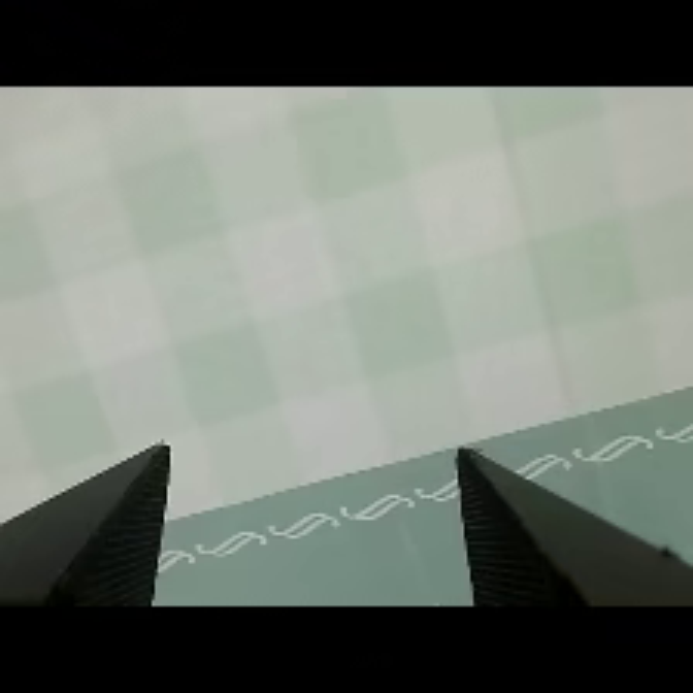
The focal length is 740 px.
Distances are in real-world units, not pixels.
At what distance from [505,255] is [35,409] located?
0.720ft

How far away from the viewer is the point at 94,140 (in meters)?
0.313

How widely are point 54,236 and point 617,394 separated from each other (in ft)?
0.824

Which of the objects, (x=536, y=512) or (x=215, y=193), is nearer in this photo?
(x=536, y=512)

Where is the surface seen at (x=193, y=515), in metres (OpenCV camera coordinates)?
(-0.060, 0.072, 0.344)

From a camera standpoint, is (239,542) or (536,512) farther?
(239,542)

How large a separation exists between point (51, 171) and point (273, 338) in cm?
11.9

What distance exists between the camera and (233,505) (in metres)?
0.341

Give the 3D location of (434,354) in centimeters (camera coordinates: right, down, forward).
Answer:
(4.8, -0.2, 31.9)

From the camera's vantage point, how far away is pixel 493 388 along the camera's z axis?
31.9cm

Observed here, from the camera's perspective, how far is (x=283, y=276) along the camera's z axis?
0.317 m

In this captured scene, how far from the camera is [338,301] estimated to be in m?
0.317

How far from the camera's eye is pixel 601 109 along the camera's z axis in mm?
293

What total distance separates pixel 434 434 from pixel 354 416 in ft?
0.118

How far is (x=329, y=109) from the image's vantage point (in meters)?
0.302

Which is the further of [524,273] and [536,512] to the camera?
[524,273]

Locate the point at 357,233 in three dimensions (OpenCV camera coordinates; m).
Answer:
(0.015, -0.052, 0.311)

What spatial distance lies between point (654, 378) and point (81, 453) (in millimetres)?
254

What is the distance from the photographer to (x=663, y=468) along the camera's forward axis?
320 millimetres

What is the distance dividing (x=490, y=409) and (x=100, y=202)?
7.46 inches

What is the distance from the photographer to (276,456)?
1.096 ft
